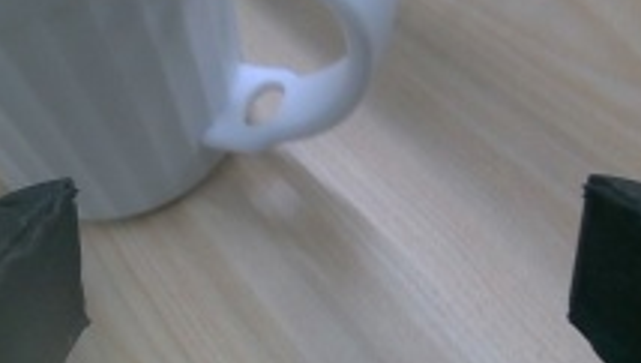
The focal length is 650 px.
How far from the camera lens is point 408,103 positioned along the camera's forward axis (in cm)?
20.0

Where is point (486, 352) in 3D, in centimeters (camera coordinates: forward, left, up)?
(16.3, -4.0, -4.2)

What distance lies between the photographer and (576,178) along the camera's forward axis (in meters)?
0.185

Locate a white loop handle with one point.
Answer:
(304, 7)

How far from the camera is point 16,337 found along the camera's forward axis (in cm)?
7.3

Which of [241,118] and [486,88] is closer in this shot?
[241,118]

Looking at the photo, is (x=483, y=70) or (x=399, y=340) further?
(x=483, y=70)

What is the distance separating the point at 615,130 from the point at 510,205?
4.0 cm

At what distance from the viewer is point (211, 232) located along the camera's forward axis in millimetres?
182

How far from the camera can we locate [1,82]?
0.120m

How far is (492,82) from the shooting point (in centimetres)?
20.2

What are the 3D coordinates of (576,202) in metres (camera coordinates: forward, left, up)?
(0.182, -0.069, -0.006)

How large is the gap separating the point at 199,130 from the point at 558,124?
0.104 m

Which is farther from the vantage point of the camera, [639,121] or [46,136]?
[639,121]

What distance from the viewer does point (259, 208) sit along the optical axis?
18.5cm

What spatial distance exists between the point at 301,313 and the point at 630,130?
107 millimetres

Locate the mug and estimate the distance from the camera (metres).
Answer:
[25,7], 0.106 metres

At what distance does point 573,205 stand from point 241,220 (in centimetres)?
9.1

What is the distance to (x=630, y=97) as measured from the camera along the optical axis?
0.648ft
